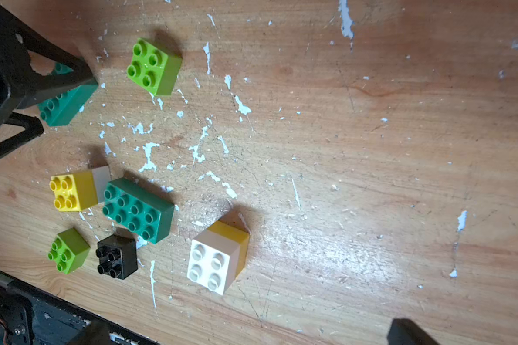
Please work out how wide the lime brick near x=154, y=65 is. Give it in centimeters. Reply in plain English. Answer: The width across the lime brick near x=154, y=65 works out to 3.6 centimeters.
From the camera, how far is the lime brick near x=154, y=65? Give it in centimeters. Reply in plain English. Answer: Looking through the camera, the lime brick near x=154, y=65 is about 22.2 centimeters away.
